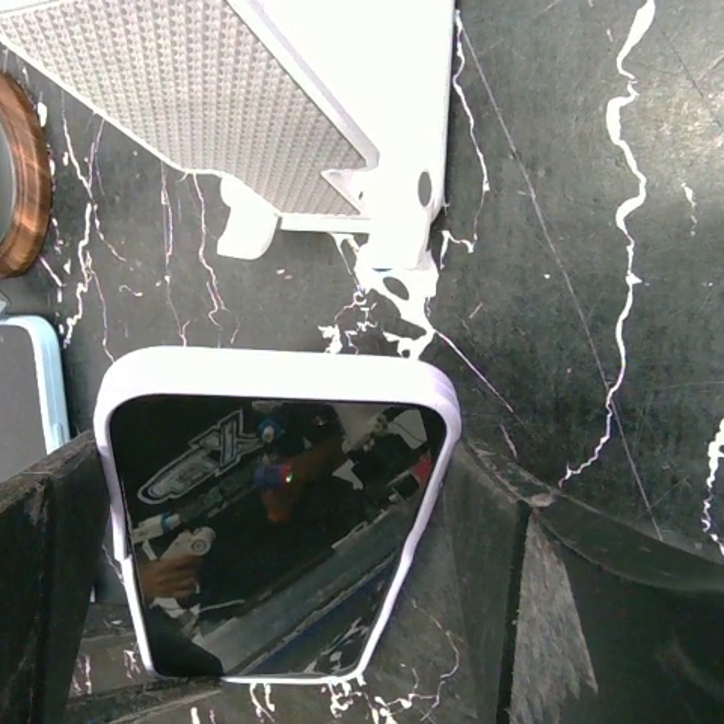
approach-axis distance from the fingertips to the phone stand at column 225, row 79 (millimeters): 44
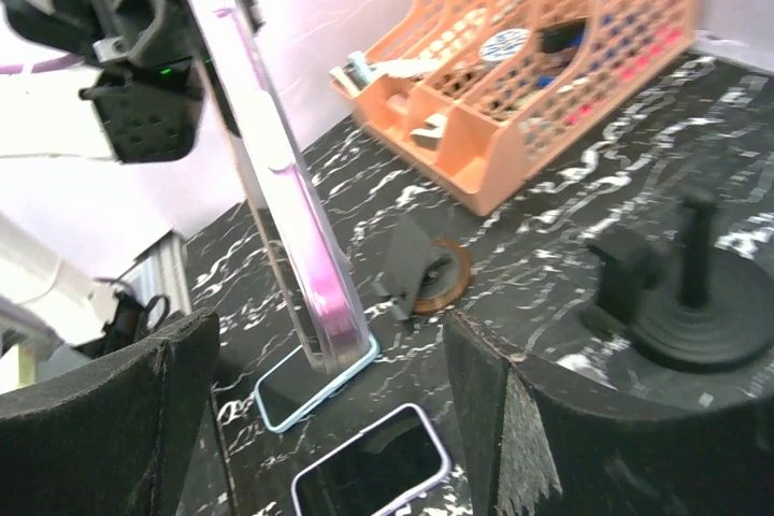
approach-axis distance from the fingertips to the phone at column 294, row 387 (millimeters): 149
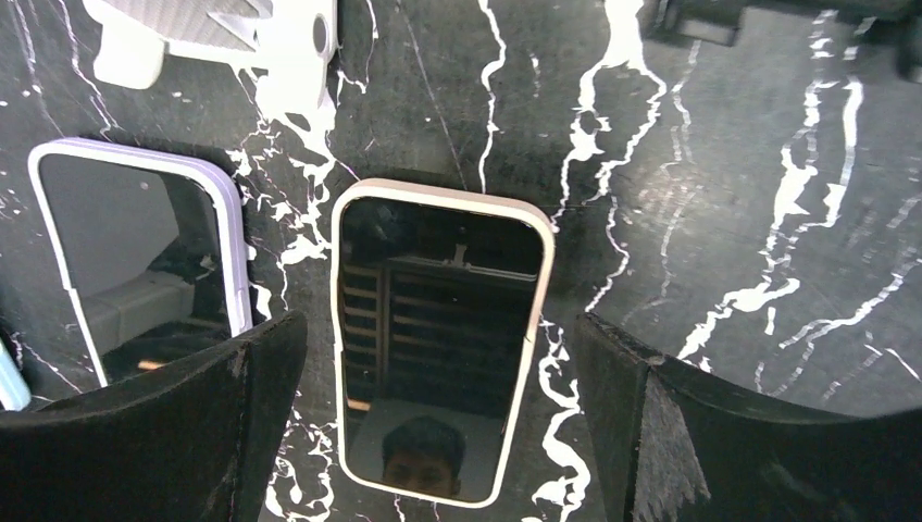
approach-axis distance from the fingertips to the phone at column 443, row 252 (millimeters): 25
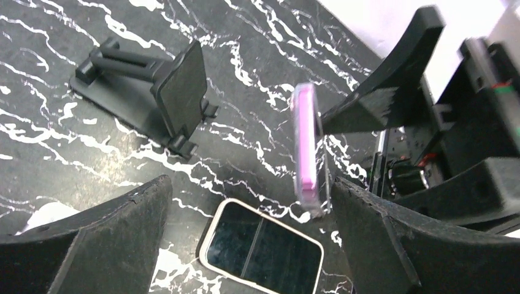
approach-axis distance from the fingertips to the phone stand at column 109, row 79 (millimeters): 140
